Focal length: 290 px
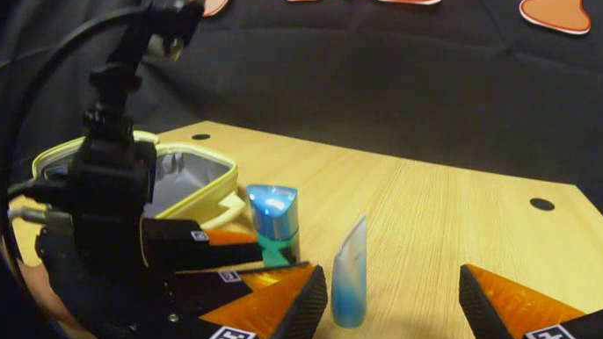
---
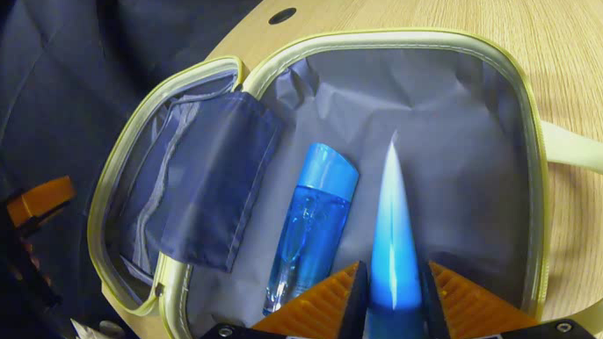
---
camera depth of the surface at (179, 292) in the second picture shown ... 169 millimeters
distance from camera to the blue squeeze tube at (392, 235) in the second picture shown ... 145 millimeters
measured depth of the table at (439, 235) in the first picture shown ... 348 millimeters
